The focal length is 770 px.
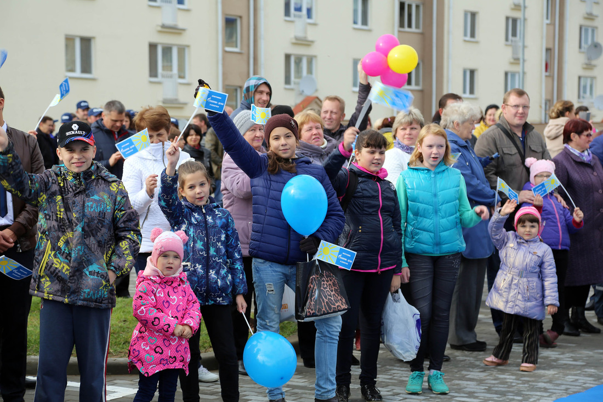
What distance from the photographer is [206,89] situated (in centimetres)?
507

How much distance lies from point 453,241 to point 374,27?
3255 cm

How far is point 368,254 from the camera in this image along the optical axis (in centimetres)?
583

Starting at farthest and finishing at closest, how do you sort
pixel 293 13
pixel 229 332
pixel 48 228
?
pixel 293 13
pixel 229 332
pixel 48 228

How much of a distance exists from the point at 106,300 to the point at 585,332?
6151 millimetres

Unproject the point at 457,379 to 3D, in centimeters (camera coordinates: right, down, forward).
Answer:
(134, 153, 663)

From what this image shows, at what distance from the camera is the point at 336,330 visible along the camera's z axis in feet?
18.3

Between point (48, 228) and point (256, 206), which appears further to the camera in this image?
point (256, 206)

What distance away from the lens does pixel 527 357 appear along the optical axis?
23.1ft

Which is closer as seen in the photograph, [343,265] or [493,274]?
[343,265]

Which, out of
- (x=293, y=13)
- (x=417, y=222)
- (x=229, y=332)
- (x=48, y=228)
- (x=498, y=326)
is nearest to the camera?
(x=48, y=228)

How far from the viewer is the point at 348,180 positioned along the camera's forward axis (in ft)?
19.4

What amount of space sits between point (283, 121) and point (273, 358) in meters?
1.68

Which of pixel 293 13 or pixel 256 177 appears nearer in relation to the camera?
pixel 256 177

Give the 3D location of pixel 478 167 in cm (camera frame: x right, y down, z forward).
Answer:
(174, -33, 760)

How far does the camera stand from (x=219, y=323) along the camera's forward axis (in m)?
5.36

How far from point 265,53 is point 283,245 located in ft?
94.1

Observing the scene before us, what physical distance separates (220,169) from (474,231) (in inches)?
232

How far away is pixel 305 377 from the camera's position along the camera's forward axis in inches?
265

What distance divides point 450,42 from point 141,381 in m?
37.5

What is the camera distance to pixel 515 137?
27.0ft

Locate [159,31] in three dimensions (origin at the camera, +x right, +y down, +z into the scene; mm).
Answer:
(-5500, -6549, 29781)

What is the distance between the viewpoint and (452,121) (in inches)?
303
